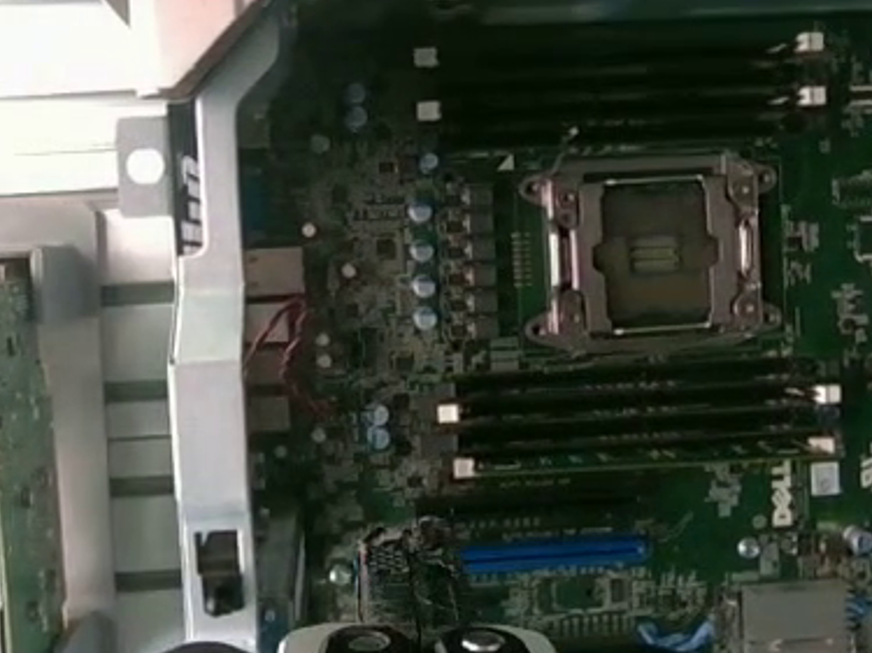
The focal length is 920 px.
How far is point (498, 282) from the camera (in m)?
0.360
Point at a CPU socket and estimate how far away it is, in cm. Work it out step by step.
Location: (654, 238)
Endpoints: (549, 257), (758, 250)
Apparent span = √((758 - 549)² + (257 - 250)²) = 209 px
True span ≈ 8.4 cm
Distance from the camera = focal length × true span / apparent span = 920 × 8.4 / 209 = 37.0 cm
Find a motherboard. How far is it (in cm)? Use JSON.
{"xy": [624, 307], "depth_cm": 35.9}
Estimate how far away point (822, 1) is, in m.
0.345
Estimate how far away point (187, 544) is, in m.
0.211
